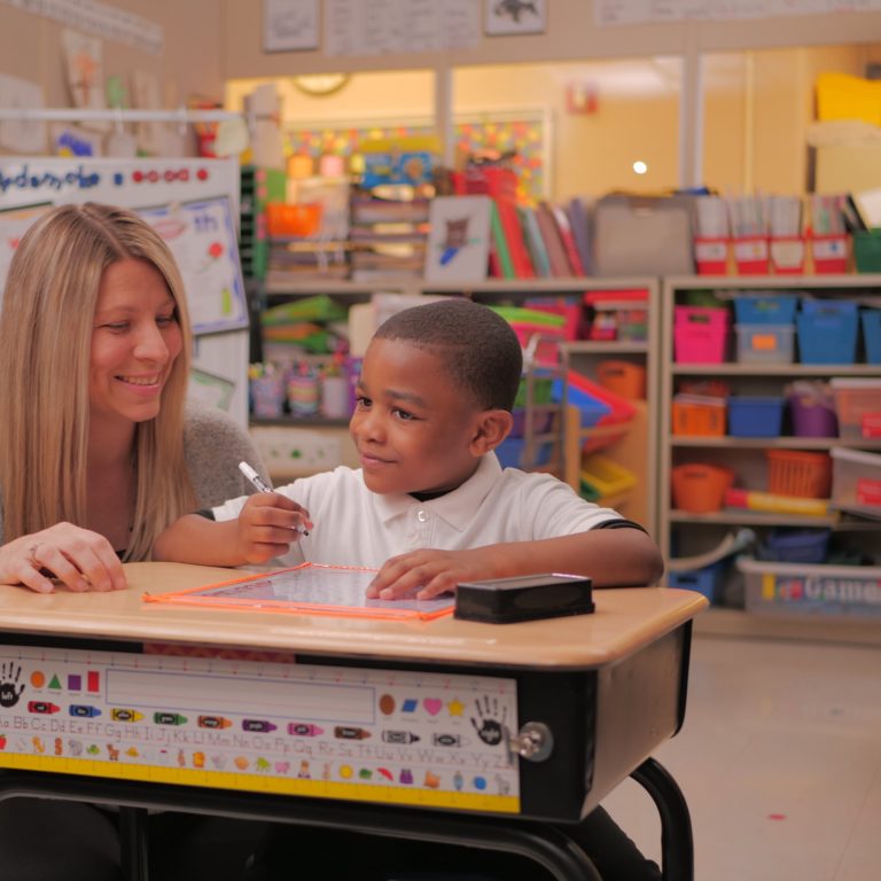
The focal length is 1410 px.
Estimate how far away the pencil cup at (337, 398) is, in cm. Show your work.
Endpoints: (337, 375), (337, 421)
Physical size ≈ 16.2 cm
Size in the image = 421 - 375 = 46 px
Distance from the camera = focal length · physical size / size in the image = 1410 · 16.2 / 46 = 496.6 cm
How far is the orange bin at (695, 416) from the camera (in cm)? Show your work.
Endpoints: (671, 416), (726, 416)
Physical size ≈ 21.7 cm
Size in the image = 726 - 671 = 55 px
Distance from the camera = focal length · physical size / size in the image = 1410 · 21.7 / 55 = 556.3 cm
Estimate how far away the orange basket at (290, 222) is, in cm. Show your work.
Endpoints: (265, 218), (321, 219)
Physical size ≈ 23.8 cm
Size in the image = √((321 - 265)² + (219 - 218)²) = 56 px
Distance from the camera = focal length · physical size / size in the image = 1410 · 23.8 / 56 = 599.2 cm
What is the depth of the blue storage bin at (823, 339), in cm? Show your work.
Endpoints: (796, 339), (857, 339)
Physical size ≈ 23.3 cm
Size in the image = 857 - 796 = 61 px
Distance from the camera = focal length · physical size / size in the image = 1410 · 23.3 / 61 = 538.6 cm
